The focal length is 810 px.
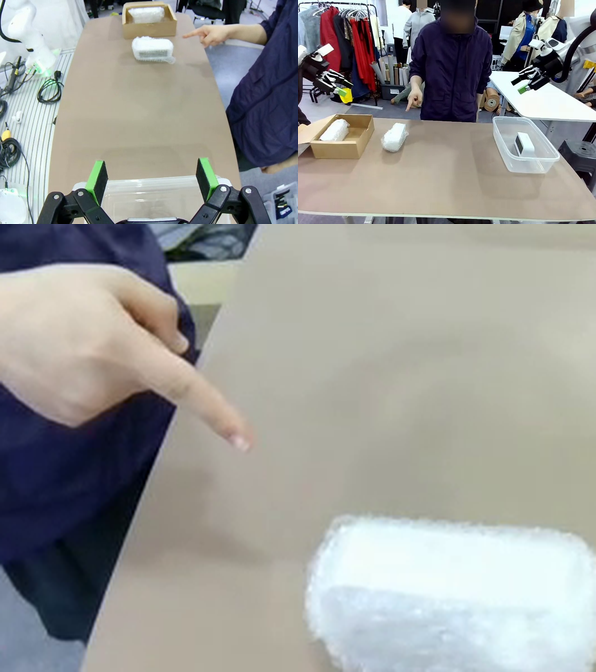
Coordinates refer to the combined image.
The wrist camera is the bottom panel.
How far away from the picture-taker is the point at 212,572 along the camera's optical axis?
526mm

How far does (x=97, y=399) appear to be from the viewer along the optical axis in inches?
16.55

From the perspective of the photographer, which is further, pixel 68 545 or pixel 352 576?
pixel 68 545

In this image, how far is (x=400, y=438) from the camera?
565mm

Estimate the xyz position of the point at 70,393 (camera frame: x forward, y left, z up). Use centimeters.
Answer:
(41.3, 11.8, 3.0)

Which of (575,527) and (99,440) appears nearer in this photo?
(575,527)

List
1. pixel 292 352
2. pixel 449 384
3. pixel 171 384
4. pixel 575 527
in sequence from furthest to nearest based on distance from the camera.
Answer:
pixel 292 352, pixel 449 384, pixel 575 527, pixel 171 384

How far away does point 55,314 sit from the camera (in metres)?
0.408

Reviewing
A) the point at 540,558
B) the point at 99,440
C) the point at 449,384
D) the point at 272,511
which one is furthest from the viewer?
the point at 99,440

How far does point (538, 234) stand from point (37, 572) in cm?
58.7

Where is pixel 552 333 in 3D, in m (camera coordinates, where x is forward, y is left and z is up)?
(0.601, -0.192, 0.092)

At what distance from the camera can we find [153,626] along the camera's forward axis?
1.672ft

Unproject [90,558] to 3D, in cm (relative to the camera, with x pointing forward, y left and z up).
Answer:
(81.8, 21.5, -10.8)

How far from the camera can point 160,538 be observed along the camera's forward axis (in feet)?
1.809

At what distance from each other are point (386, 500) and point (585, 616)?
19.1 centimetres

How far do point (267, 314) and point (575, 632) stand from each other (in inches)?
15.84

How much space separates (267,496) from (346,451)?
0.206 feet

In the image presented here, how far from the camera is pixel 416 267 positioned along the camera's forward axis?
67.9cm

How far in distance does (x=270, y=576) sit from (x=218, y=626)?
0.046 m

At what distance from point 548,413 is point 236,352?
0.250m

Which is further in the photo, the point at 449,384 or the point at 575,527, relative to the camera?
the point at 449,384

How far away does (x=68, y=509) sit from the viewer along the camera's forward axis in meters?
0.717

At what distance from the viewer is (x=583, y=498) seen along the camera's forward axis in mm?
503
